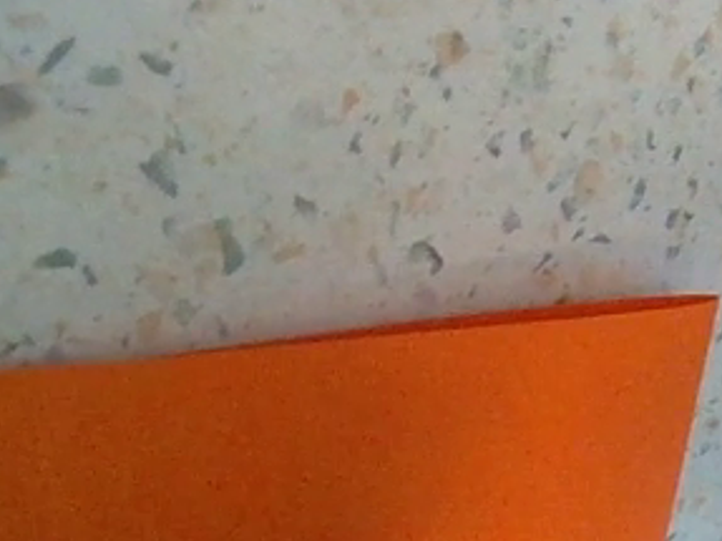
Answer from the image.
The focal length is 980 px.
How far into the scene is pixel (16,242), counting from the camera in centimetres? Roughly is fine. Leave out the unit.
7
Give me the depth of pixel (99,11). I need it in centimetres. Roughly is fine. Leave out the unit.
7
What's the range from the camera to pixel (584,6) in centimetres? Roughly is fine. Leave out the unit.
10
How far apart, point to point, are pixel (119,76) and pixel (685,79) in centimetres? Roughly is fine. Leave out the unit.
7
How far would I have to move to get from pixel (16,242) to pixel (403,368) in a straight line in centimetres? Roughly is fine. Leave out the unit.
4
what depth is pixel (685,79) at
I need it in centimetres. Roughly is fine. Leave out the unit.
11
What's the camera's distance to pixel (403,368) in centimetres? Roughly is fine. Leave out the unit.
9
